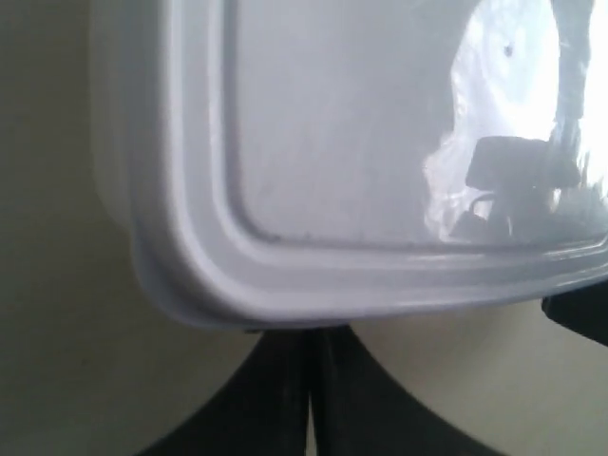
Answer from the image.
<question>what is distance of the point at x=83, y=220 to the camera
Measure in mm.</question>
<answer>122mm, roughly.</answer>
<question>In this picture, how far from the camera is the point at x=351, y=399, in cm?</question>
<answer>The depth is 7.2cm.</answer>
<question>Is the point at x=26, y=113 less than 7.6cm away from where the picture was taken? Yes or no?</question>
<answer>No.</answer>
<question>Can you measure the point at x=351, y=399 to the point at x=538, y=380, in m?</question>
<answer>Roughly 0.247m.</answer>
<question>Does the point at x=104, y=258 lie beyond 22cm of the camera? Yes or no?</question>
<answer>No.</answer>
